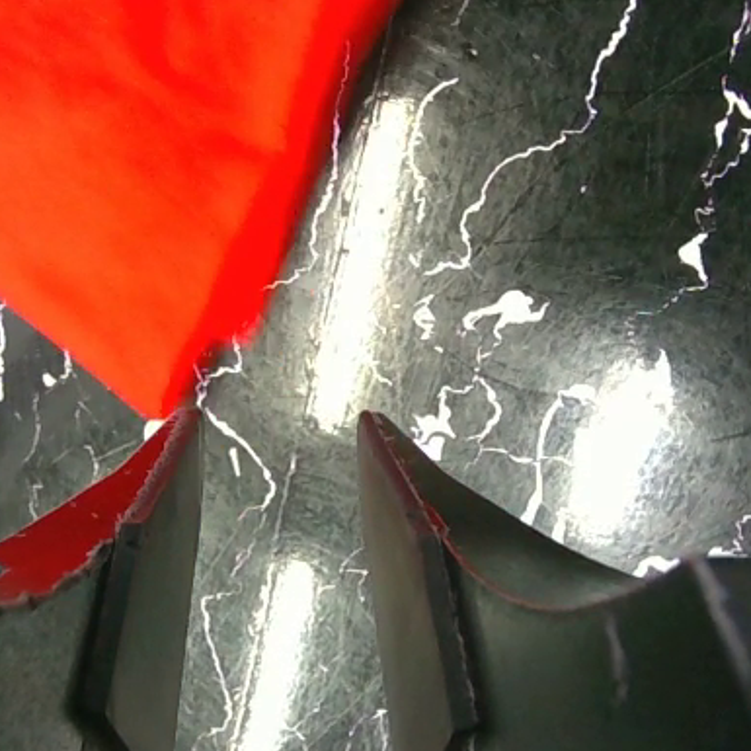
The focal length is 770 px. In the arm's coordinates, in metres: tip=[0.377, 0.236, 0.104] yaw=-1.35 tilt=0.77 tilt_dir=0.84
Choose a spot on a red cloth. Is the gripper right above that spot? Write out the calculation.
Red cloth: pixel (69, 57)
Spot straight below the gripper: (430, 322)
Gap right in the image ≈ -0.110 m
Gap up in the image ≈ 0.077 m
Image right, in the arm's axes = (cos(yaw), sin(yaw)) = (cos(-1.35), sin(-1.35)) = (0.219, -0.976)
Image up, in the arm's axes = (-sin(yaw), cos(yaw)) = (0.976, 0.219)
Move = gap right × image right + gap up × image up = -0.110 × (0.219, -0.976) + 0.077 × (0.976, 0.219) = (0.051, 0.124) m
New position = tip + move = (0.377, 0.236) + (0.051, 0.124) = (0.428, 0.360) m
Distance to move = √(0.051² + 0.124²) = 0.134 m
Lined up (within 0.02 m)? 0.134 ≥ 0.02, so no
